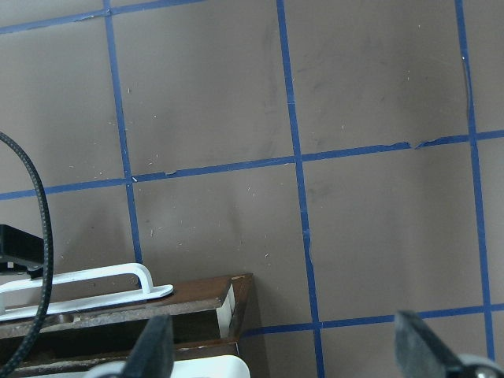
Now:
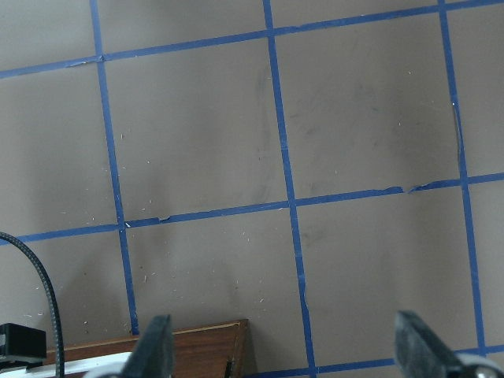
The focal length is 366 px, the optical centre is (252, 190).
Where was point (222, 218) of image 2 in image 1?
[228, 173]
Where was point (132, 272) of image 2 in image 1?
[139, 226]
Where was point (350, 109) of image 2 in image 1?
[357, 64]
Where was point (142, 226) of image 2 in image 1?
[149, 180]
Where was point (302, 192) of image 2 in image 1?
[308, 147]
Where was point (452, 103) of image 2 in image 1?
[462, 57]
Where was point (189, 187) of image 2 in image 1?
[195, 142]
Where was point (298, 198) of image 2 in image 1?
[304, 154]
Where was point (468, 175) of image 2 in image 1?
[477, 131]
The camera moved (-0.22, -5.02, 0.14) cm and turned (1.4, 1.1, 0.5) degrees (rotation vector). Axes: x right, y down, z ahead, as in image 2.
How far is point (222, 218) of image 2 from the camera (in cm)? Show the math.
Same point in image 1: (228, 173)
Lens distortion: small
With the camera's turn undone = (228, 173) rotated by (-1.4, -1.1, -0.5) degrees = (221, 182)
Disparity in y = 182 - 218 = -36 px
Pixels from centre = 182 - 190 = -8 px
Depth = (focal length * move down - pixels from centre * move ahead) / disparity = (366 * (-5.02) - (-8) * 0.14) / (-36) = (-1837.32 - (-1.12)) / (-36) = -1836.2 / (-36) = 51.0 cm
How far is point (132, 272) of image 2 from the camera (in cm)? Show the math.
Same point in image 1: (139, 226)
Lens distortion: small
With the camera's turn undone = (139, 226) rotated by (-1.4, -1.1, -0.5) degrees = (131, 236)
Disparity in y = 236 - 272 = -36 px
Pixels from centre = 236 - 190 = 46 px
Depth = (focal length * move down - pixels from centre * move ahead) / disparity = (366 * (-5.02) - 46 * 0.14) / (-36) = (-1837.32 - 6.44) / (-36) = -1843.76 / (-36) = 51.2 cm
